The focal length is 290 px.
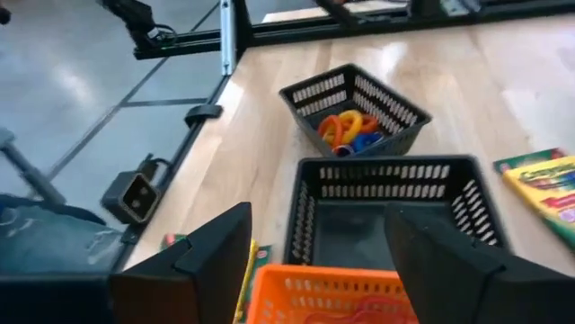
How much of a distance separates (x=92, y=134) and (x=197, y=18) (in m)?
1.857

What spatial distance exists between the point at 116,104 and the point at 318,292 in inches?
102.65

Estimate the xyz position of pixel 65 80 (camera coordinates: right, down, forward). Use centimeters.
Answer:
(-224.6, -83.2, 288.5)

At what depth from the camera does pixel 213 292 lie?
0.224 feet

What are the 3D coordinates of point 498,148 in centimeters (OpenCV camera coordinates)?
(23.3, -1.7, 32.0)

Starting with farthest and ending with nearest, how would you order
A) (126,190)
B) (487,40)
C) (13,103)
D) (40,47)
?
1. (40,47)
2. (13,103)
3. (487,40)
4. (126,190)

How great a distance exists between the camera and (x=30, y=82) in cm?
300.1

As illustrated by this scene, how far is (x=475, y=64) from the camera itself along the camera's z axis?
0.436m

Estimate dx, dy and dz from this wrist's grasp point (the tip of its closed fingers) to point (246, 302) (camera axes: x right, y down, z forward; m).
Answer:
(-0.047, 0.102, 0.141)

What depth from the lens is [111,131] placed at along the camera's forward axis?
2.056m

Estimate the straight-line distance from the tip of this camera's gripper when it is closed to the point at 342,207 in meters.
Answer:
0.200

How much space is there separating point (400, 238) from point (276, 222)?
0.222 metres

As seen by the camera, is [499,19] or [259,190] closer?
[259,190]

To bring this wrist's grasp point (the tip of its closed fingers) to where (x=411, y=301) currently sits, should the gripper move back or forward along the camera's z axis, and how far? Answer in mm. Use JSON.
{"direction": "back", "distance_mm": 22}

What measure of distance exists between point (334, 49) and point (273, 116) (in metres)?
0.213

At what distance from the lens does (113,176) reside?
170.9 cm

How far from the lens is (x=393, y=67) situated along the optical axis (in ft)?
1.548

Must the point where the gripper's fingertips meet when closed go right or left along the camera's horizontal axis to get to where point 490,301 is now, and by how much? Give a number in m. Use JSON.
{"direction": "right", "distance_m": 0.029}

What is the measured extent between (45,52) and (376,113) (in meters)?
4.669

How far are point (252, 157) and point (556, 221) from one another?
313mm

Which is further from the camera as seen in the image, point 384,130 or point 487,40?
point 487,40

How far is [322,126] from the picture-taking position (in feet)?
1.229

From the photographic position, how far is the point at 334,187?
297 mm

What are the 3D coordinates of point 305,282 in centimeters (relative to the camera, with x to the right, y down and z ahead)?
(1.2, 8.7, 21.3)

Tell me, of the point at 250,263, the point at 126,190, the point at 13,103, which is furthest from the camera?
the point at 13,103

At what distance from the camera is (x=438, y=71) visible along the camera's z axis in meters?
0.441
